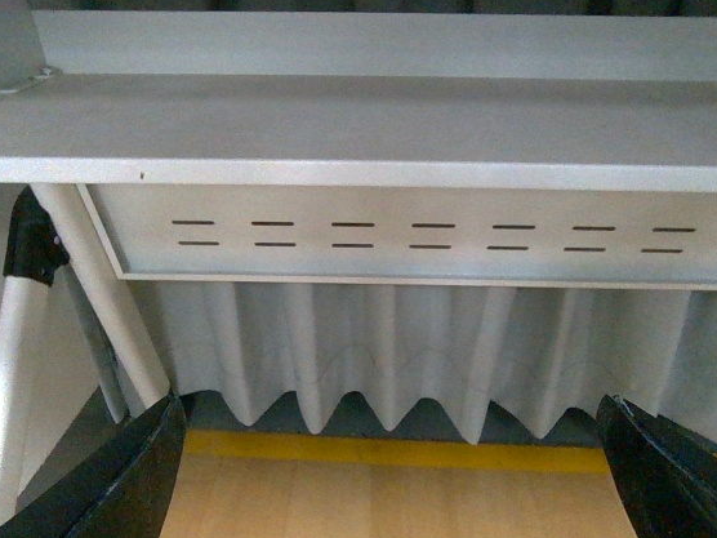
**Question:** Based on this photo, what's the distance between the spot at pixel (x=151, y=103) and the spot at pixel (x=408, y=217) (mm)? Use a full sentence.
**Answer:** The estimated distance from the spot at pixel (x=408, y=217) to the spot at pixel (x=151, y=103) is 271 mm.

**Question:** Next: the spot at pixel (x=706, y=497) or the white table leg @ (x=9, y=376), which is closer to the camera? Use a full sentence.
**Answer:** When the spot at pixel (x=706, y=497) and the white table leg @ (x=9, y=376) are compared by distance to the camera, the closer is the spot at pixel (x=706, y=497).

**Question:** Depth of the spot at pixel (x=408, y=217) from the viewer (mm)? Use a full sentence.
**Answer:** From the lens, the spot at pixel (x=408, y=217) is about 538 mm away.

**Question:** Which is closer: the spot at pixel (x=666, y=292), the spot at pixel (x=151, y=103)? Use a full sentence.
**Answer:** Of the spot at pixel (x=666, y=292) and the spot at pixel (x=151, y=103), the shallower in depth is the spot at pixel (x=151, y=103).

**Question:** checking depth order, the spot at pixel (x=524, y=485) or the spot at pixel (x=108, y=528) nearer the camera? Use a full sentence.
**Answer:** For the spot at pixel (x=524, y=485) versus the spot at pixel (x=108, y=528), closer to the camera is the spot at pixel (x=108, y=528).

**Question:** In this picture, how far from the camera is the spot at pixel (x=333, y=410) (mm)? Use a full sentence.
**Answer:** From where the picture was taken, the spot at pixel (x=333, y=410) is about 792 mm away.

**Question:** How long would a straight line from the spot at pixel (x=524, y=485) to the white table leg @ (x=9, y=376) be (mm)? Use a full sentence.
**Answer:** A straight line from the spot at pixel (x=524, y=485) to the white table leg @ (x=9, y=376) would be 673 mm long.

